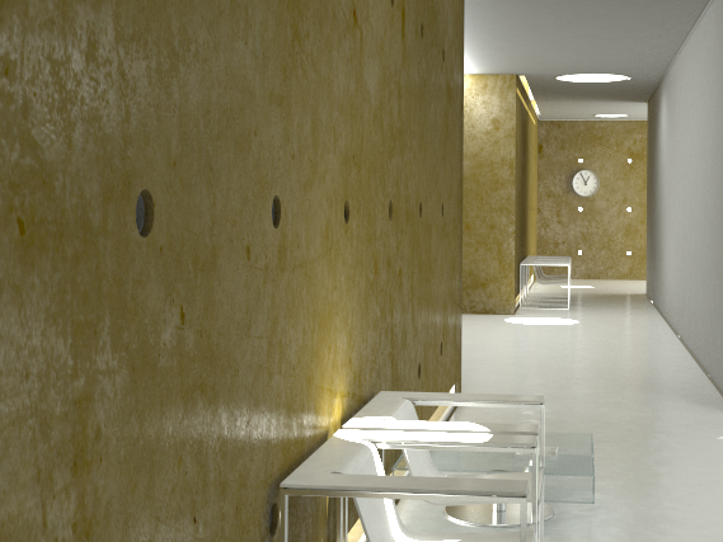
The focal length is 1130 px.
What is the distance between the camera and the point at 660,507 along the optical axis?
551 centimetres

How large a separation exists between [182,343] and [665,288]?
13055mm

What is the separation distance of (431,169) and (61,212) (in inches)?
190

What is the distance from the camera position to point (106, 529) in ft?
7.24

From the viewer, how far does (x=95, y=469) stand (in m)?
2.15

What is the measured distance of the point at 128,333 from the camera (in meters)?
2.28

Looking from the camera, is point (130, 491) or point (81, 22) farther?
point (130, 491)

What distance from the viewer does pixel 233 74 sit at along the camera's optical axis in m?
2.89

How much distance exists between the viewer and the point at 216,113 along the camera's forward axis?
9.09 ft

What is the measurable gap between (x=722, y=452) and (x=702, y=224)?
4088mm

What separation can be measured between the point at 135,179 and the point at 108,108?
0.60 ft

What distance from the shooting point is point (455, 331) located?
811 centimetres

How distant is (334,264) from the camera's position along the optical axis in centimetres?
412

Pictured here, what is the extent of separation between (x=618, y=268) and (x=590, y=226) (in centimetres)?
103

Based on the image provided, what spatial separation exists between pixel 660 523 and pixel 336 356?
2.02 m

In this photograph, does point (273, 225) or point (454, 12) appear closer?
point (273, 225)

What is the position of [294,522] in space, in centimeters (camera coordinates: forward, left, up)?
(362, 21, -78)

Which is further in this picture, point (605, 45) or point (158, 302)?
point (605, 45)

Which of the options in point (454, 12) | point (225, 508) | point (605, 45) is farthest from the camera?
point (605, 45)

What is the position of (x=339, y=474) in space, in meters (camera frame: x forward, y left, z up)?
(3.43, 0.06, -0.60)

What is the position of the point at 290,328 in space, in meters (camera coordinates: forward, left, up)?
(3.51, 0.22, -0.17)

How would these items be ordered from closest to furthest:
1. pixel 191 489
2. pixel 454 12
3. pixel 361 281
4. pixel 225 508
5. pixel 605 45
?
pixel 191 489 < pixel 225 508 < pixel 361 281 < pixel 454 12 < pixel 605 45

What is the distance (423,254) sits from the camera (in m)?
6.42
